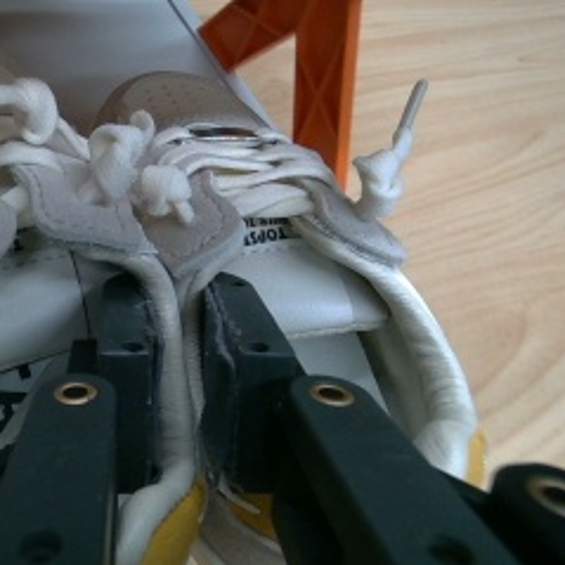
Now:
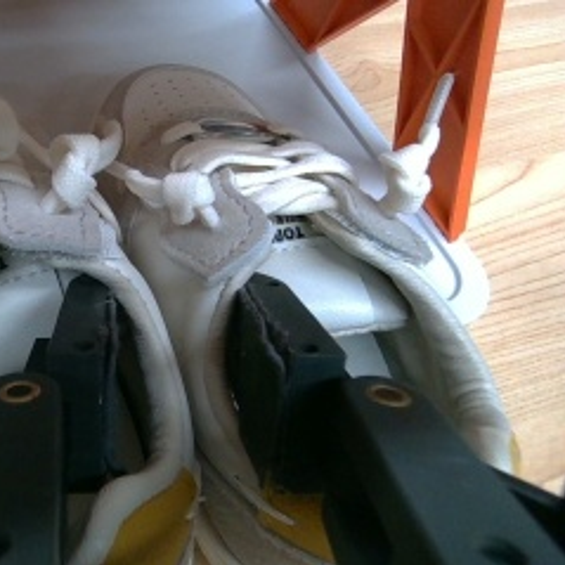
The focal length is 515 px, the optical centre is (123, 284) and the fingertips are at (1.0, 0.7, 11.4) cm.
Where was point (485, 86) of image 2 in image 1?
[350, 103]
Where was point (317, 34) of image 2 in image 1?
[235, 58]
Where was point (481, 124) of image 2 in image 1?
[347, 132]
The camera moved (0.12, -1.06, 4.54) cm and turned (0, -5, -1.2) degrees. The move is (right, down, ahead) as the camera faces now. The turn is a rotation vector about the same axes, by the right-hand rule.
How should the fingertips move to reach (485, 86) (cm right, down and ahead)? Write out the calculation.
Same point in image 1: (350, 103)
Lens distortion: small
Corrected for the turn = (350, 103) rotated by (0, 5, 1.2) degrees = (410, 100)
Shift in x = 410 - 485 = -75 px
Pixels from centre = 410 - 123 = 287 px
Depth = (focal length * move right - pixels from centre * move ahead) / shift = (515 * 0.12 - 287 * 4.54) / (-75) = (61.8 - 1302.98) / (-75) = -1241.18 / (-75) = 16.5 cm
Right of the camera ~ 11.8 cm
Down from the camera ~ -6.4 cm
Offset = (right, down, depth) - fingertips = (11.8, -6.4, 16.5) - (1.0, 0.7, 11.4) = (10.8, -7.1, 5.1) cm
Between the fingers? no
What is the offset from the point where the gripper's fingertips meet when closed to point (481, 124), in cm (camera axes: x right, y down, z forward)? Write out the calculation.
Same point in image 1: (347, 132)
Lens distortion: small
Corrected for the turn = (347, 132) rotated by (0, 5, 1.2) degrees = (406, 131)
Shift in x = 406 - 481 = -75 px
Pixels from centre = 406 - 123 = 283 px
Depth = (focal length * move right - pixels from centre * move ahead) / shift = (515 * 0.12 - 283 * 4.54) / (-75) = (61.8 - 1284.82) / (-75) = -1223.02 / (-75) = 16.3 cm
Right of the camera ~ 11.5 cm
Down from the camera ~ -5.1 cm
Offset = (right, down, depth) - fingertips = (11.5, -5.1, 16.3) - (1.0, 0.7, 11.4) = (10.5, -5.8, 4.9) cm
Between the fingers? no
